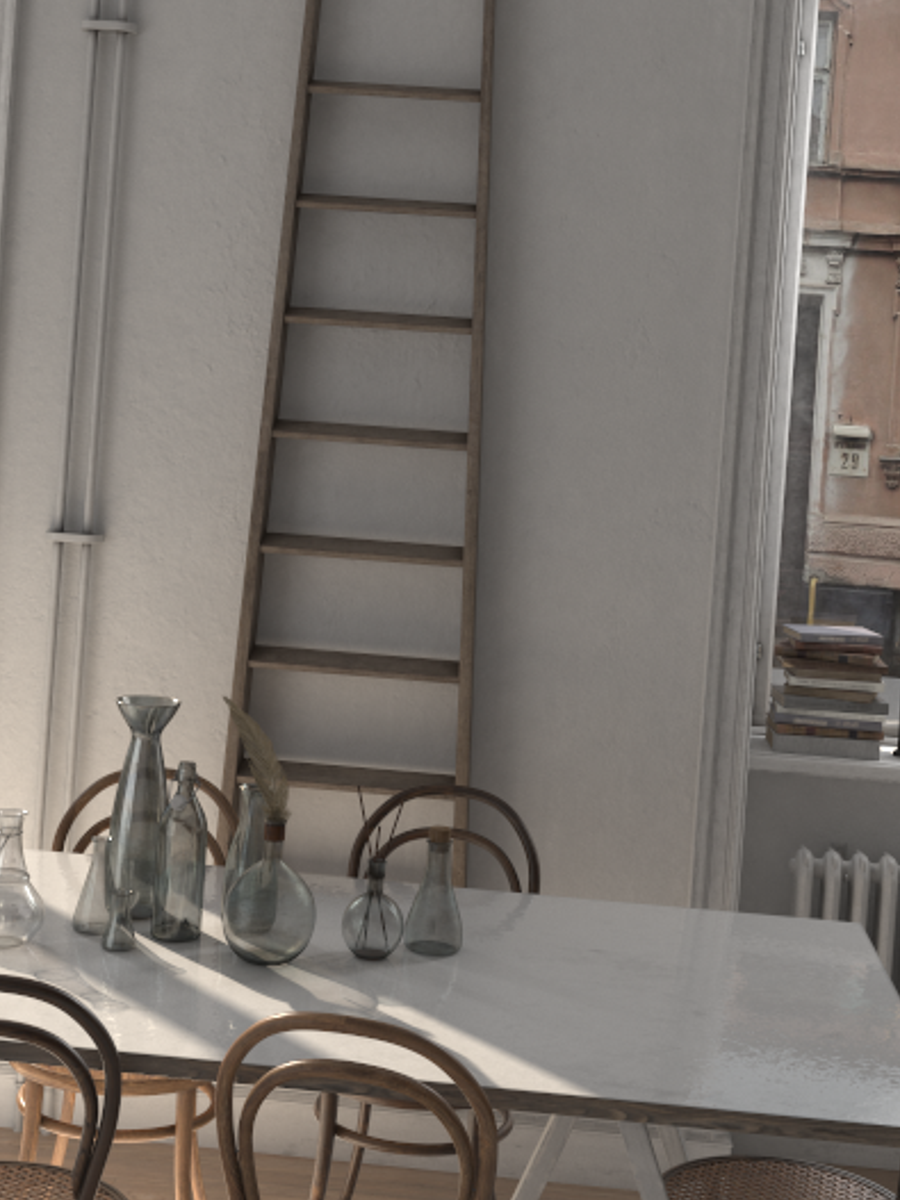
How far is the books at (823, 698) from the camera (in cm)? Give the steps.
Opposite edges: (772, 695), (887, 704)
True size ≈ 27.3 cm
Size in pixels = sqrt((887 - 772)^2 + (704 - 695)^2) = 115 px
Focal length ≈ 2020 px
Depth = focal length * true size / size in pixels = 2020 * 27.3 / 115 = 479.5 cm
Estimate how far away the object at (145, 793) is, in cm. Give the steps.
Opposite edges: (149, 695), (133, 919)
True size ≈ 40.1 cm
Size in pixels = sqrt((149 - 133)^2 + (919 - 695)^2) = 225 px
Depth = focal length * true size / size in pixels = 2020 * 40.1 / 225 = 360.0 cm
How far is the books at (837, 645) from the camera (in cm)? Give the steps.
Opposite edges: (780, 643), (882, 644)
True size ≈ 24.2 cm
Size in pixels = sqrt((882 - 780)^2 + (644 - 643)^2) = 102 px
Depth = focal length * true size / size in pixels = 2020 * 24.2 / 102 = 479.3 cm
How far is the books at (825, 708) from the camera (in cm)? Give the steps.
Opposite edges: (776, 703), (888, 710)
True size ≈ 26.7 cm
Size in pixels = sqrt((888 - 776)^2 + (710 - 703)^2) = 112 px
Depth = focal length * true size / size in pixels = 2020 * 26.7 / 112 = 481.6 cm
